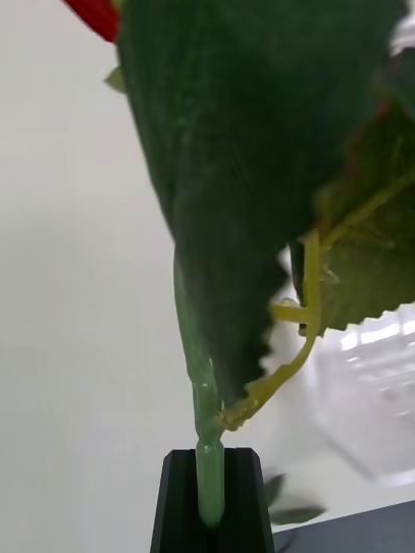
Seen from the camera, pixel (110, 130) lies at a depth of 14 inches.
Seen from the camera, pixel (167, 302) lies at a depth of 16 inches.
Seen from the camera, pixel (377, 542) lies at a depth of 54 inches.
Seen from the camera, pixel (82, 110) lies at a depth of 14 inches.
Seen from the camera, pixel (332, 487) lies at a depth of 19 inches.
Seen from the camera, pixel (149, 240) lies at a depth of 15 inches.
